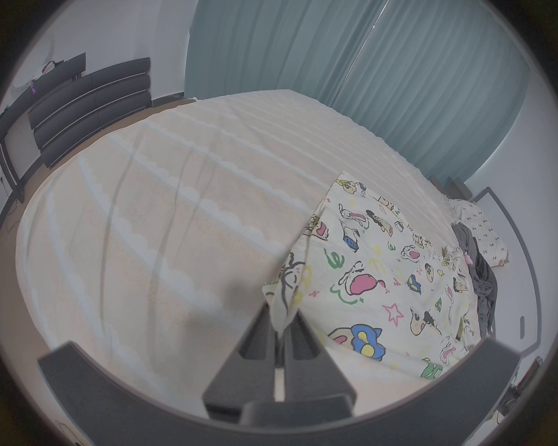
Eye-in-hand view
spatial distance point 373,184 to point 184,113 (mm) = 492
measured depth of point 182,178 (mm) = 167
point 389,107 depth (from camera) (mm) = 860
camera range to point 184,113 (mm) = 273
